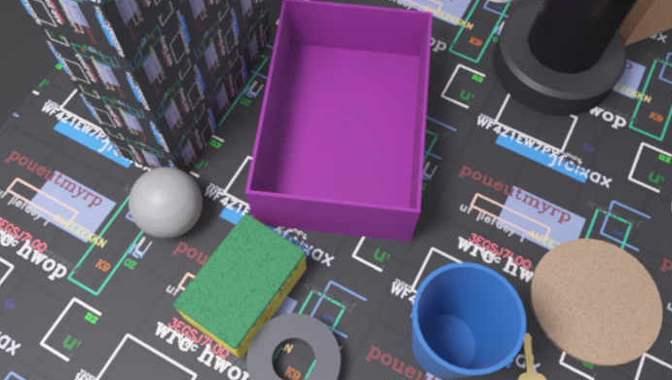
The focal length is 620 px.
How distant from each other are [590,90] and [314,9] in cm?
25.0

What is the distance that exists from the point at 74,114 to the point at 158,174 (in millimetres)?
143

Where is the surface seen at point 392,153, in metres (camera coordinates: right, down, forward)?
(0.049, -0.032, 0.547)

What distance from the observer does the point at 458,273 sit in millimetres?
423

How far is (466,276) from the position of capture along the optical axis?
1.399 ft

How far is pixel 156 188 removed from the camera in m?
0.470

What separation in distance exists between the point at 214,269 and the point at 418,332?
0.160m

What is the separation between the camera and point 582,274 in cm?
50.2

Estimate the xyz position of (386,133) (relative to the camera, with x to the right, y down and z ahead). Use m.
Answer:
(0.045, -0.051, 0.556)

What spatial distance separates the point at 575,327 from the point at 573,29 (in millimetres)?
234

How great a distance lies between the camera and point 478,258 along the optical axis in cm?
51.1

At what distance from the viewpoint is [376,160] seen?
0.544 m

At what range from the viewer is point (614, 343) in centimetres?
47.9

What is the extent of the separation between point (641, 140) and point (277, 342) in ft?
1.199

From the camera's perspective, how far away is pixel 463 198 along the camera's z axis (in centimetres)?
53.3

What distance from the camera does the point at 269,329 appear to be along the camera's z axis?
0.464m

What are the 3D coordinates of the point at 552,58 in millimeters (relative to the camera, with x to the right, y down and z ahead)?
(186, -112, 538)
